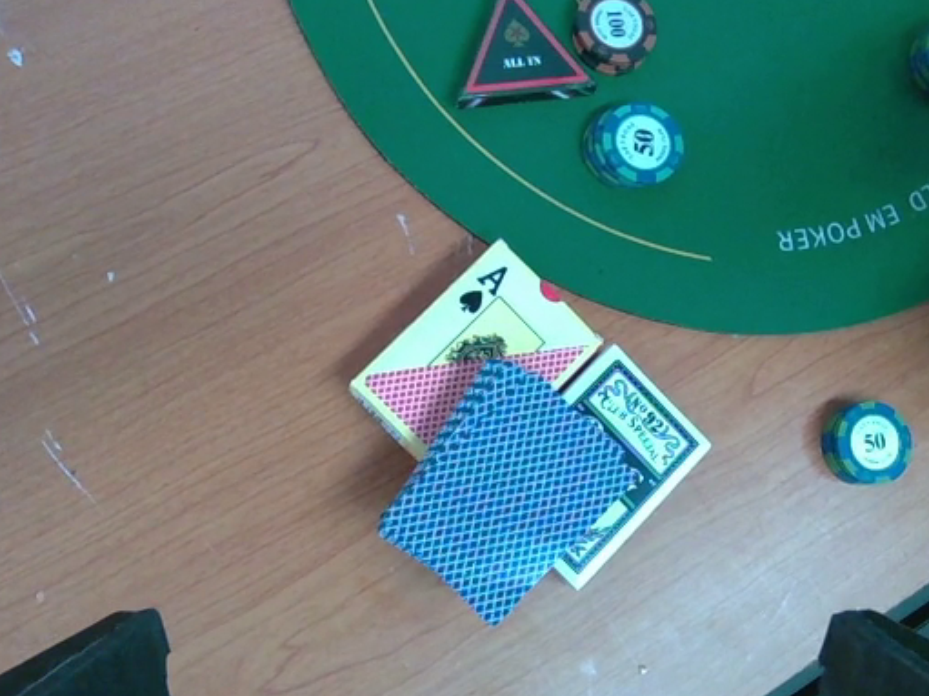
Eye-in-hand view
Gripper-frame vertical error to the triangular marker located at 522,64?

7.5 centimeters up

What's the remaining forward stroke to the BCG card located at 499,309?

22.5 centimeters

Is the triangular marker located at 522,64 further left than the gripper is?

no

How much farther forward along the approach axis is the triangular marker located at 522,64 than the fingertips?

29.8 centimeters

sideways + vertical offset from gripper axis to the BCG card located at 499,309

0.2 centimeters to the right and 2.3 centimeters down

